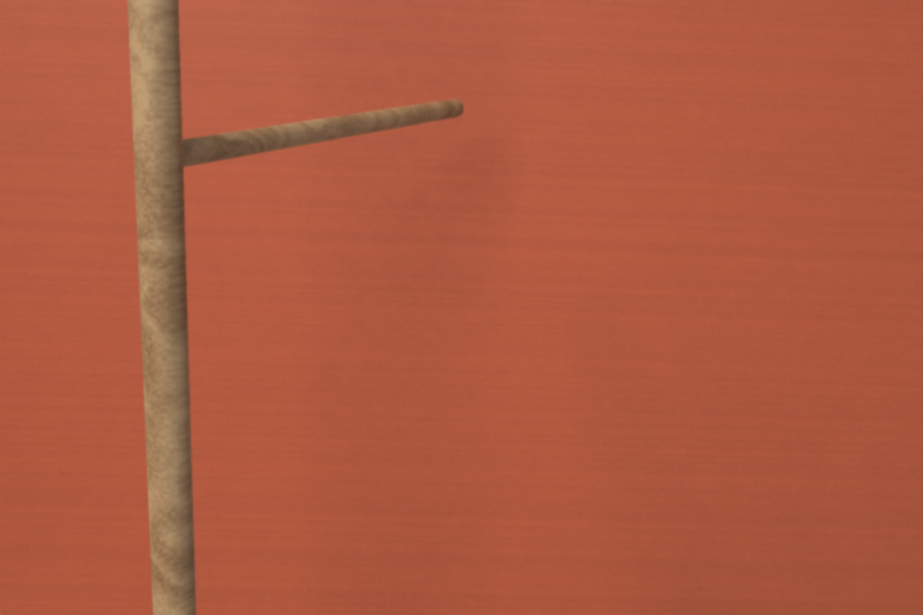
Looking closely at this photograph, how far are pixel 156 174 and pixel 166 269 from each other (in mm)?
24

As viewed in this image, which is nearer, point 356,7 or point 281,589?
point 356,7

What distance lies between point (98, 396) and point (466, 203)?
0.641ft

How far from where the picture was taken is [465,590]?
52.8 centimetres

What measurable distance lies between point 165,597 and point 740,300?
306 millimetres

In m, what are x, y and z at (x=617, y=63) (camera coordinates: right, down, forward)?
(0.068, -0.106, 0.459)

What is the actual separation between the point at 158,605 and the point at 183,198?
0.112m

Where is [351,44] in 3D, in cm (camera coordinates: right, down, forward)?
(-4.7, -11.3, 45.4)

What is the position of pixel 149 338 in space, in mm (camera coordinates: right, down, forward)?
(-78, 8, 264)

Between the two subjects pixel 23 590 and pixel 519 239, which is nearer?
pixel 519 239

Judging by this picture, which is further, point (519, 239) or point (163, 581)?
point (519, 239)

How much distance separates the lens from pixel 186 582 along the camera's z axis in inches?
11.20

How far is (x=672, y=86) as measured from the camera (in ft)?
1.518

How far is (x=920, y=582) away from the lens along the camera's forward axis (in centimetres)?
53.4

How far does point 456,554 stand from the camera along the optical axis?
52.2cm

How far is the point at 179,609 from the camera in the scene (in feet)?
0.935

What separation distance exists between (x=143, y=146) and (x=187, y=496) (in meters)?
0.093

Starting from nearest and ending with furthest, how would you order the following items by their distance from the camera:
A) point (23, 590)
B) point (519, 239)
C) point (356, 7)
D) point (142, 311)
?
point (142, 311), point (356, 7), point (519, 239), point (23, 590)

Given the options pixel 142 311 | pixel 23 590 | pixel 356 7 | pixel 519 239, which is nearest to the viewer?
pixel 142 311

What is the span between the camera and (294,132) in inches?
11.82

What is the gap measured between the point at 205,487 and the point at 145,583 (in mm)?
61

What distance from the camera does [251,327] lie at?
0.487m

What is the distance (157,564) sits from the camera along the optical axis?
0.282m
